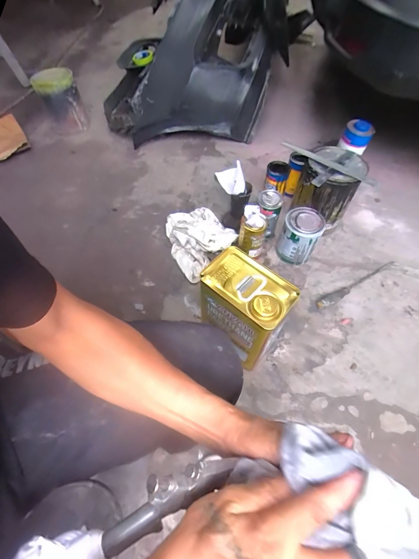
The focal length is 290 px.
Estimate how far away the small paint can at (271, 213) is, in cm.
87.8
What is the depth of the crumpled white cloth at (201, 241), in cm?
89.2
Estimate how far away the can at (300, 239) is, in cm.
83.8
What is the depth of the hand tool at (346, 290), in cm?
82.1
